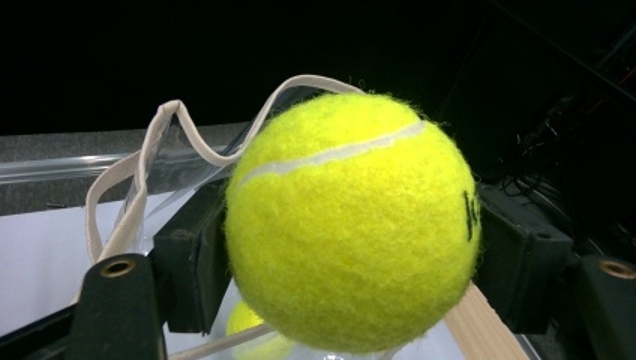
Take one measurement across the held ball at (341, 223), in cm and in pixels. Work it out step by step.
Physical span ≈ 6.1 cm
Edge pixels: (225, 223), (480, 223)
Span in pixels = 480 - 225 = 255 px
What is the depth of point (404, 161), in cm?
6.7
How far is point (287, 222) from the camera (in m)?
0.067
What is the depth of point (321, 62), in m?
1.262
